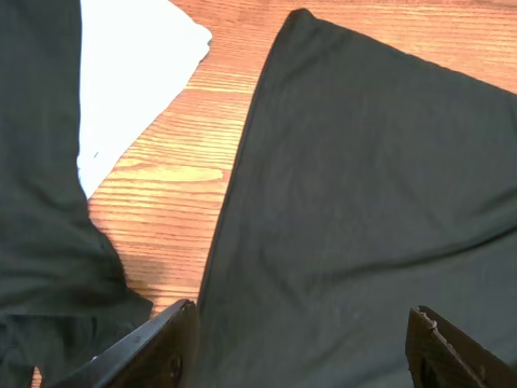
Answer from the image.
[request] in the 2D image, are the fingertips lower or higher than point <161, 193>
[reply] Lower
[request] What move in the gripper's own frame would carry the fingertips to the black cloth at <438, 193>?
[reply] 15.4 centimetres to the right; 10.4 centimetres down; 29.3 centimetres forward
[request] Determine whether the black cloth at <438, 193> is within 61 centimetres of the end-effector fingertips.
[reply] Yes
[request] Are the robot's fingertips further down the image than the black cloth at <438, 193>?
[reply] Yes
